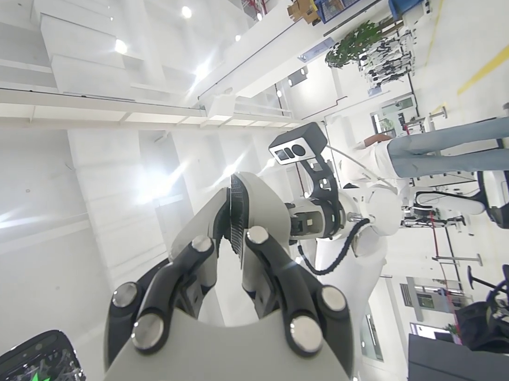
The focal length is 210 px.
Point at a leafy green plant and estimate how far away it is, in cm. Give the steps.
Position in the image: (345, 48)
Endpoints: (346, 35), (362, 54)
Size in pixels = sqrt((362 - 346)^2 + (54 - 35)^2) = 25 px
Real size: about 57.7 cm
Depth = focal length * real size / size in pixels = 210 * 57.7 / 25 = 484.7 cm
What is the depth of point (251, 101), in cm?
669.4
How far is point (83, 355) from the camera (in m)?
4.214
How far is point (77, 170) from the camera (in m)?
4.347
